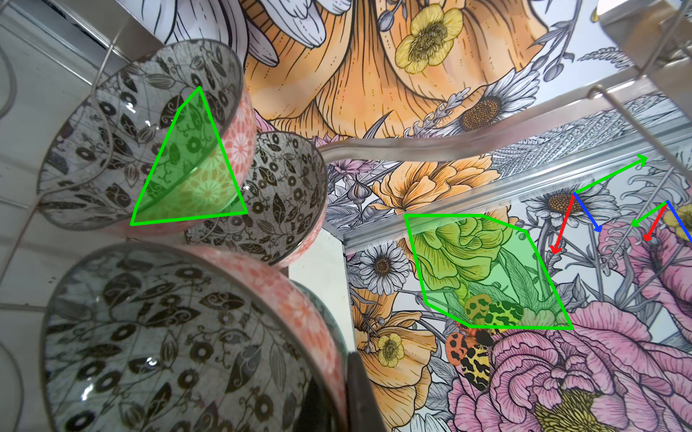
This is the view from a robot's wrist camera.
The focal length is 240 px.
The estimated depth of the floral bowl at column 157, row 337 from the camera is 4.5 in.
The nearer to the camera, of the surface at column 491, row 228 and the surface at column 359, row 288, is the surface at column 491, row 228.
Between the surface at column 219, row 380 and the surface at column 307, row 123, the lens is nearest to the surface at column 219, row 380.
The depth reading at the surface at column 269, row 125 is 12.1 in.
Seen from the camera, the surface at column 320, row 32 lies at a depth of 8.9 in.
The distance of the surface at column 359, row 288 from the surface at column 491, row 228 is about 12.2 in.
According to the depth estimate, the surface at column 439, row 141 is 7.5 in from the camera.
